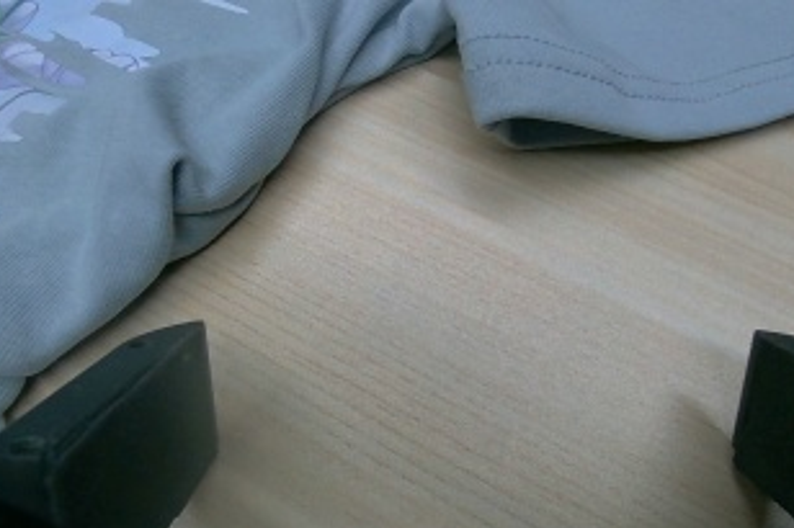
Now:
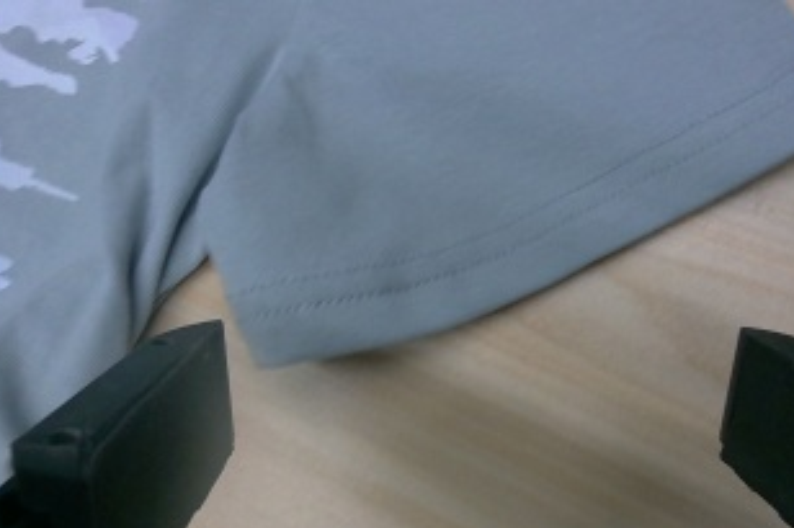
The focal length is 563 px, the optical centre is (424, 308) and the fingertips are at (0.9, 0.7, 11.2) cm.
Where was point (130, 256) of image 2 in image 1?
[325, 32]
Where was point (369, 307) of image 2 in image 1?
[603, 91]
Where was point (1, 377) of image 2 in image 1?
[164, 103]
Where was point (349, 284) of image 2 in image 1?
[585, 65]
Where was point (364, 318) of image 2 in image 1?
[599, 96]
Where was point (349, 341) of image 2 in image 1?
[585, 110]
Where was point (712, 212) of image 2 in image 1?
out of view
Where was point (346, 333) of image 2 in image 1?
[583, 102]
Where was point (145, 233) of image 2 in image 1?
[338, 27]
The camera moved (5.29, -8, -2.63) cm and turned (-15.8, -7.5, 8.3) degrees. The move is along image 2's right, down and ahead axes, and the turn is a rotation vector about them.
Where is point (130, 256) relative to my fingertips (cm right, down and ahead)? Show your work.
In image 1: (325, 32)
Lens distortion: small
With the camera's turn undone = (325, 32) rotated by (15.8, 7.5, -8.3) degrees = (330, -171)
Shift in y = -171 − 256 = -427 px
Pixels from centre = -171 − 308 = -479 px
Depth = (focal length × move down − pixels from centre × move ahead) ÷ shift = (563 × (-8) − (-479) × (-2.63)) ÷ (-427) = (-4504 − 1259.77) ÷ (-427) = -5763.77 ÷ (-427) = 13.5 cm
Right of the camera = (x − centre x) × depth ÷ focal length = (130 − 424) × 13.5 ÷ 563 = -7.0 cm
Down from the camera = (y − centre y) × depth ÷ focal length = (256 − 308) × 13.5 ÷ 563 = -1.2 cm
From the fingertips = (right, down, depth) − fingertips = (-7.0, -1.2, 13.5) − (0.9, 0.7, 11.2) = (-7.9, -1.9, 2.3) cm
If I closed now, would that point be between the fingertips? no
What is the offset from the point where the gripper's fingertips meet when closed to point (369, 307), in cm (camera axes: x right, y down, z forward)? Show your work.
In image 1: (603, 91)
Lens distortion: small
With the camera's turn undone = (603, 91) rotated by (15.8, 7.5, -8.3) degrees = (675, -171)
Shift in y = -171 − 307 = -478 px
Pixels from centre = -171 − 308 = -479 px
Depth = (focal length × move down − pixels from centre × move ahead) ÷ shift = (563 × (-8) − (-479) × (-2.63)) ÷ (-478) = (-4504 − 1259.77) ÷ (-478) = -5763.77 ÷ (-478) = 12.1 cm
Right of the camera = (x − centre x) × depth ÷ focal length = (369 − 424) × 12.1 ÷ 563 = -1.2 cm
Down from the camera = (y − centre y) × depth ÷ focal length = (307 − 308) × 12.1 ÷ 563 = 0.0 cm
From the fingertips = (right, down, depth) − fingertips = (-1.2, 0.0, 12.1) − (0.9, 0.7, 11.2) = (-2.1, -0.7, 0.9) cm
If I closed now, would that point be between the fingertips? maybe
